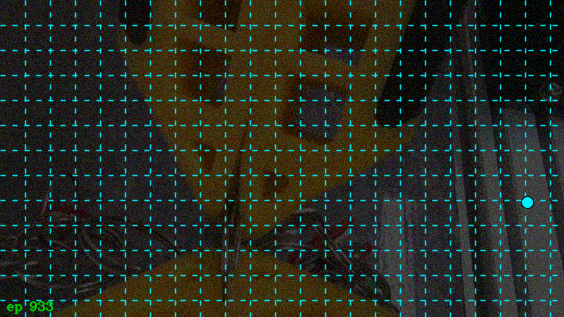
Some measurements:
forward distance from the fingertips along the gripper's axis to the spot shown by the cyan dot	17 centimeters.
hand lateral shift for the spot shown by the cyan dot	18 centimeters right.
